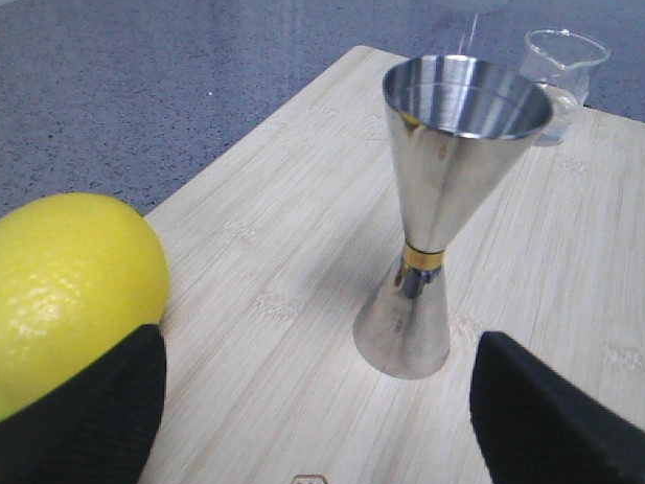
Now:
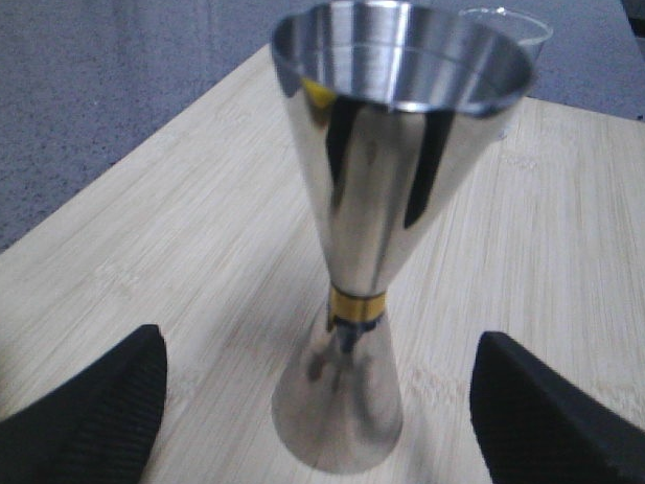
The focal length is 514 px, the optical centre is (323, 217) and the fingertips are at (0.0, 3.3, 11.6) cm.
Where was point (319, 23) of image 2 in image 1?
[413, 69]
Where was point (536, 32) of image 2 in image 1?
[596, 54]
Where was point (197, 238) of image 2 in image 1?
[297, 207]
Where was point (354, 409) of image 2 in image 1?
[415, 334]
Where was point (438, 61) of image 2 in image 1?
[492, 97]
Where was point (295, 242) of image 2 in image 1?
[372, 216]
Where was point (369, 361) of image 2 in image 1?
[428, 300]
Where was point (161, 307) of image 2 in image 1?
[272, 255]
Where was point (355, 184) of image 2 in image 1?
[429, 179]
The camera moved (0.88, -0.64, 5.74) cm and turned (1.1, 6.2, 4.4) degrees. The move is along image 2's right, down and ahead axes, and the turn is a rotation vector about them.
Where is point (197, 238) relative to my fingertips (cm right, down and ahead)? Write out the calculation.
Match in image 1: (297, 207)
Lens distortion: small
Without the rotation = (297, 207) rotated by (-1.1, -6.2, -4.4) degrees = (240, 221)
Parallax in x = 240 − 197 = 43 px
Pixels from centre = 240 − 323 = -83 px
Depth = (focal length × move right − pixels from centre × move ahead) / parallax = (514 × 0.88 − (-83) × 5.74) / 43 = (452.32 − (-476.42)) / 43 = 928.74 / 43 = 21.6 cm
Right of the camera = (x − centre x) × depth / focal length = (197 − 323) × 21.6 / 514 = -5.3 cm
Down from the camera = (y − centre y) × depth / focal length = (238 − 217) × 21.6 / 514 = 0.9 cm
From the fingertips = (right, down, depth) − fingertips = (-5.3, 0.9, 21.6) − (0.0, 3.3, 11.6) = (-5.3, -2.4, 10.0) cm
Is that point where the fingertips would close? no
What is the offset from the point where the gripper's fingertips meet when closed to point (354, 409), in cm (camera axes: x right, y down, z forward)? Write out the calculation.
Match in image 1: (415, 334)
Lens distortion: small
Without the rotation = (415, 334) rotated by (-1.1, -6.2, -4.4) degrees = (368, 337)
Parallax in y = 337 − 409 = -72 px
Pixels from centre = 337 − 217 = 120 px
Depth = (focal length × move down − pixels from centre × move ahead) / parallax = (514 × (-0.64) − 120 × 5.74) / (-72) = (-328.96 − 688.8) / (-72) = -1017.76 / (-72) = 14.1 cm
Right of the camera = (x − centre x) × depth / focal length = (354 − 323) × 14.1 / 514 = 0.9 cm
Down from the camera = (y − centre y) × depth / focal length = (409 − 217) × 14.1 / 514 = 5.3 cm
From the fingertips = (right, down, depth) − fingertips = (0.9, 5.3, 14.1) − (0.0, 3.3, 11.6) = (0.9, 2.0, 2.5) cm
Is that point where the fingertips would close? no
